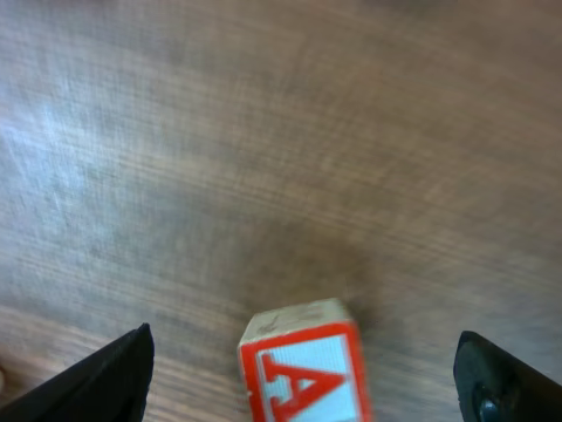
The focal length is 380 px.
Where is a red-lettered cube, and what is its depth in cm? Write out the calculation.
Position in the image: (299, 349)
Edges: (244, 376), (361, 358)
Size in pixels = sqrt((361 - 244)^2 + (376 - 358)^2) = 118 px
Physical size ≈ 2.9 cm
Depth = focal length * physical size / size in pixels = 380 * 2.9 / 118 = 9.3 cm
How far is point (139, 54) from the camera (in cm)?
12.8
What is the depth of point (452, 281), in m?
0.127
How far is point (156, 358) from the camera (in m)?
0.124
